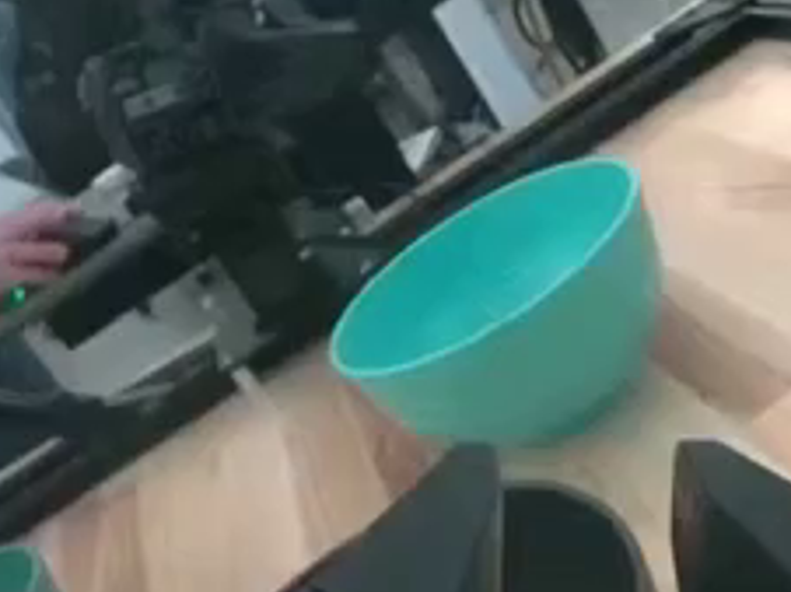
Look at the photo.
[request] Would you mind estimating how wide the bowl at column 491, row 334 is?
1. 13 cm
2. 25 cm
[reply] 1
